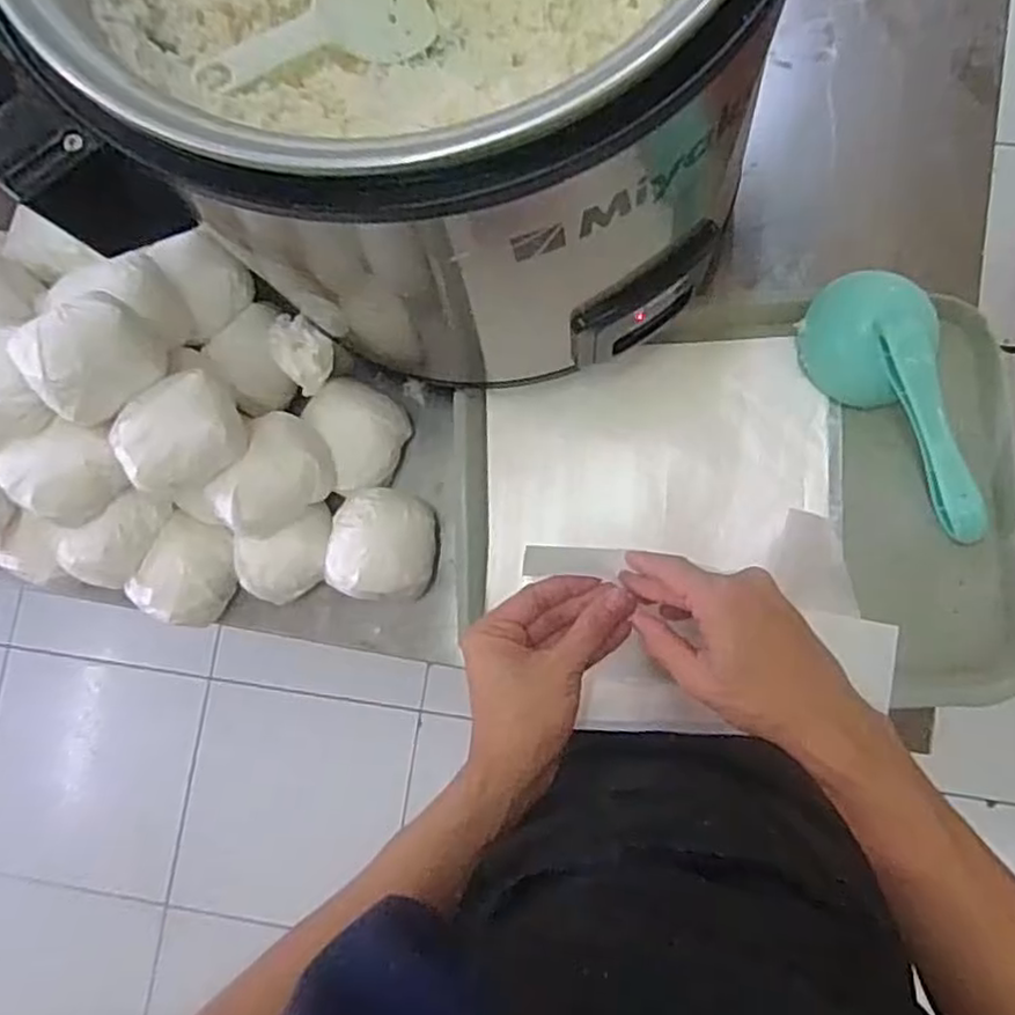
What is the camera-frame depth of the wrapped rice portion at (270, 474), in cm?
56.3
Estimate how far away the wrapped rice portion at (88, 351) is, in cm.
50.4
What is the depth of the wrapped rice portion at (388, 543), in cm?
56.7
